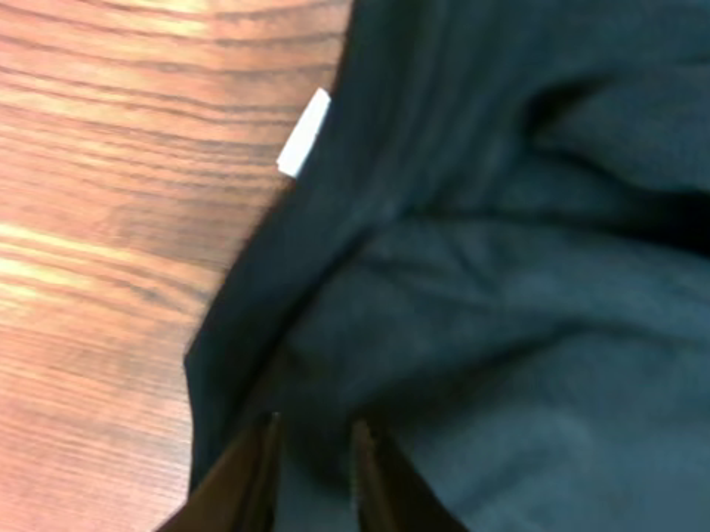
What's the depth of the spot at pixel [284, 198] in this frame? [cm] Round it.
15 cm
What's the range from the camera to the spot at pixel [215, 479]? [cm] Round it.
6 cm
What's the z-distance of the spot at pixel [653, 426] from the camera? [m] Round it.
0.17 m
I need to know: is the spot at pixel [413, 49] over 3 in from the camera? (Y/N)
Y
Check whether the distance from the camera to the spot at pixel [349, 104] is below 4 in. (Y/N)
N
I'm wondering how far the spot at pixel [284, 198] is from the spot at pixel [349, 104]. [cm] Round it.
3 cm
